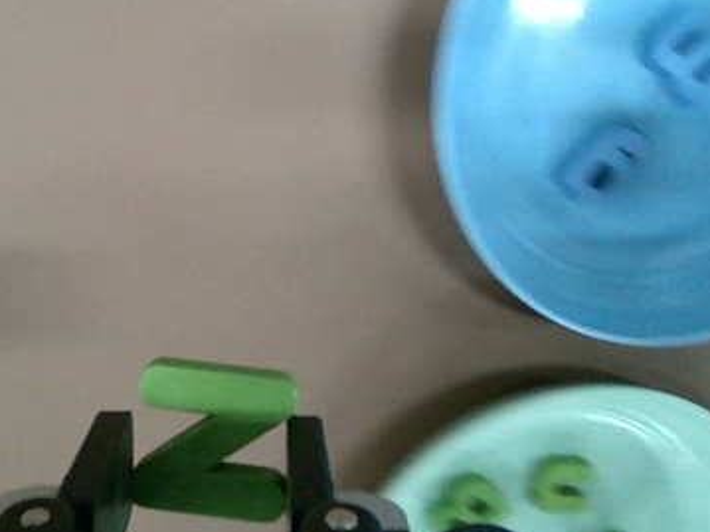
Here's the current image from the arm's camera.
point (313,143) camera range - 11.0 inches
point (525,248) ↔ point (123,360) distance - 6.2 inches
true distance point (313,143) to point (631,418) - 7.1 inches
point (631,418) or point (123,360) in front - Point (123,360)
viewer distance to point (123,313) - 11.1 inches
